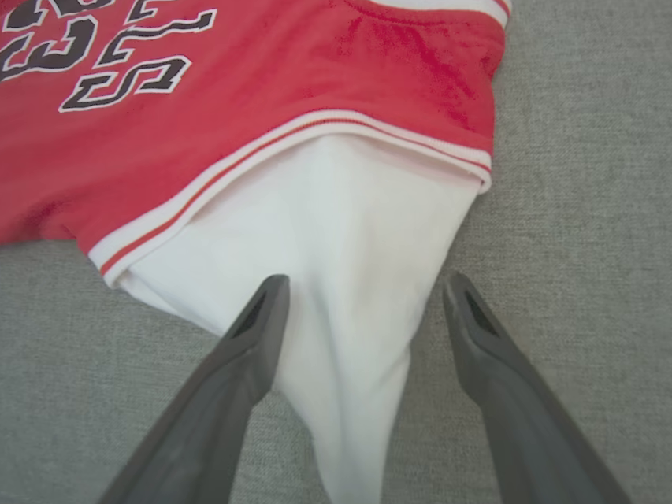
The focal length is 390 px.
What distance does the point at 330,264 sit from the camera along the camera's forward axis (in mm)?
101

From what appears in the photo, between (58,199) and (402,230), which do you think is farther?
(58,199)

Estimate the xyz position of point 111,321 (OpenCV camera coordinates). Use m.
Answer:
(-0.086, 0.027, 0.158)

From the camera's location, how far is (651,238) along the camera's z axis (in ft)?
0.362

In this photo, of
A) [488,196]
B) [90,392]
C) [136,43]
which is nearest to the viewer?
[488,196]

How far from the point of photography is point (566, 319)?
4.33 inches

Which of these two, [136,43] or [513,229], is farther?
[136,43]

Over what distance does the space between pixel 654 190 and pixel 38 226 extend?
0.766ft

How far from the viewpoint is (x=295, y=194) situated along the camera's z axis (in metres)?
0.118

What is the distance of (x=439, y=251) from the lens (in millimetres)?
106

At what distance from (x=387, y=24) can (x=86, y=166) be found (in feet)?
0.467

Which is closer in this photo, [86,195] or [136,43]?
[86,195]

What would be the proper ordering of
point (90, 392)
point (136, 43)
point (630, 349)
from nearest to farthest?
1. point (630, 349)
2. point (90, 392)
3. point (136, 43)

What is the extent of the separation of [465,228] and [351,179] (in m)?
0.045

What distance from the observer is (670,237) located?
0.109 m

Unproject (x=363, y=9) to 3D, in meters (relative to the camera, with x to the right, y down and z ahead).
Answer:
(0.011, -0.101, 0.157)

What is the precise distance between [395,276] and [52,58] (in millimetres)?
235

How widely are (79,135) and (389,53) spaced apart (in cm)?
14.6

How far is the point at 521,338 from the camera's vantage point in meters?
0.112

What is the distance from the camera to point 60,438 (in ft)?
0.517

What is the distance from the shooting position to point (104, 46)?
20.8 cm

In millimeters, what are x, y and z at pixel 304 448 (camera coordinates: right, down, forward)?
(-10, 65, 130)
